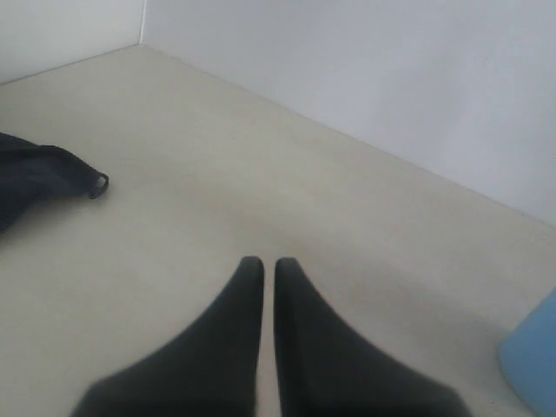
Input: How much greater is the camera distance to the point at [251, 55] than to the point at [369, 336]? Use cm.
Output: 32.8
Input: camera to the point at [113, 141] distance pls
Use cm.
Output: 48.7
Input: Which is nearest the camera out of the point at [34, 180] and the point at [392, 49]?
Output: point at [34, 180]
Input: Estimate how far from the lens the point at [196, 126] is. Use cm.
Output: 57.0
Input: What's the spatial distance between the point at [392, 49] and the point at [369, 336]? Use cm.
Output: 41.1
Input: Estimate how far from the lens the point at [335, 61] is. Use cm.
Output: 64.2
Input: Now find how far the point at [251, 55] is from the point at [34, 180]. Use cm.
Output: 41.8
